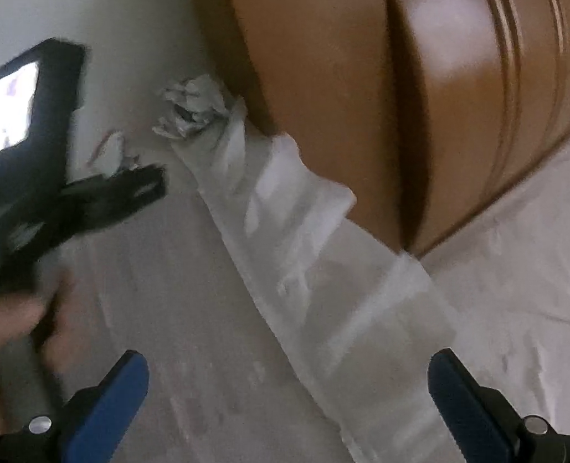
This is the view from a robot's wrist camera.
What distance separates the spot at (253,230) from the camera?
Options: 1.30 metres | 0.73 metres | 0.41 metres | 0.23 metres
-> 0.23 metres
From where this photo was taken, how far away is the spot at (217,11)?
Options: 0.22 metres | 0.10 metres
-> 0.22 metres
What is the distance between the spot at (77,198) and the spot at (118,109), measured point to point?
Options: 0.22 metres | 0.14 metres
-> 0.22 metres
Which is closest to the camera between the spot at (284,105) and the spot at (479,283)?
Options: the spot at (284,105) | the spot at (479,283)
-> the spot at (284,105)
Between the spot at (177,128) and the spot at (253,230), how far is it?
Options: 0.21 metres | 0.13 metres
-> 0.13 metres
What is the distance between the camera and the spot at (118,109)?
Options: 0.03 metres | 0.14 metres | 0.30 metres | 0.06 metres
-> 0.30 metres
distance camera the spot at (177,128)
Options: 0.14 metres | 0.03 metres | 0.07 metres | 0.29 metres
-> 0.29 metres
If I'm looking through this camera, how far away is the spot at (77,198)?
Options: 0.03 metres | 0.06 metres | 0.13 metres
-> 0.13 metres
